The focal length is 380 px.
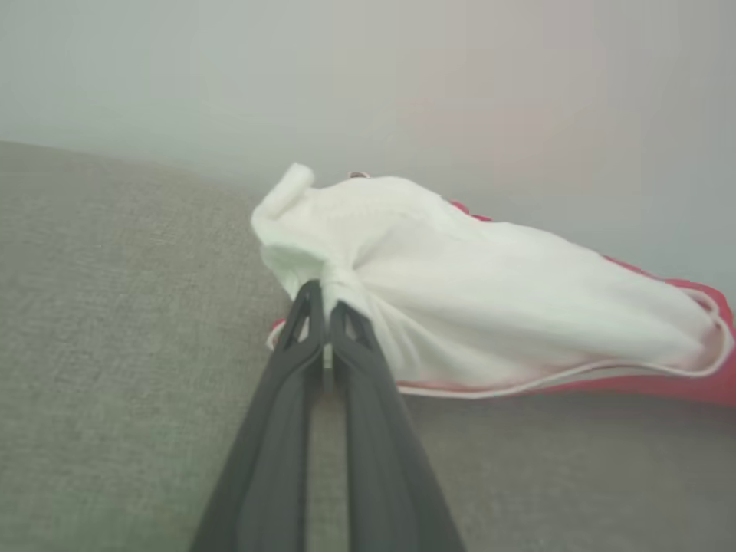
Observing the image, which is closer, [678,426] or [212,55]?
[678,426]

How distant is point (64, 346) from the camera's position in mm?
163

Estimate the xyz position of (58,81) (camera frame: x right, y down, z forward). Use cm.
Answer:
(-36.0, -22.6, 39.9)

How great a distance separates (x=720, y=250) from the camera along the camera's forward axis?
1.791ft

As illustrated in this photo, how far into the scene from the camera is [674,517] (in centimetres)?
19.6

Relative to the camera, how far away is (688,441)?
24.1 centimetres

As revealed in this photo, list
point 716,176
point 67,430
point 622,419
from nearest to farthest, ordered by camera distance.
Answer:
point 67,430 → point 622,419 → point 716,176

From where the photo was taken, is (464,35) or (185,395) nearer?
(185,395)

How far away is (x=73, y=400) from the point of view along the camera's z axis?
14.9cm

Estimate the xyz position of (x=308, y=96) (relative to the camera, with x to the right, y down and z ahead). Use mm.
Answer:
(-67, -201, 411)

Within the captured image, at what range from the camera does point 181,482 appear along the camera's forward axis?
0.14 metres

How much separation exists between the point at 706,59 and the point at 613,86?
0.09m

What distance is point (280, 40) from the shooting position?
0.37 meters

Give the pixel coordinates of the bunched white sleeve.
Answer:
[469,284]

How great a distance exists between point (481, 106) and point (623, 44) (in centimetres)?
14.6

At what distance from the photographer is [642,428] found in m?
0.24

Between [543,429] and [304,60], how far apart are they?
1.286ft

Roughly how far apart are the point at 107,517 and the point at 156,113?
1.436 ft
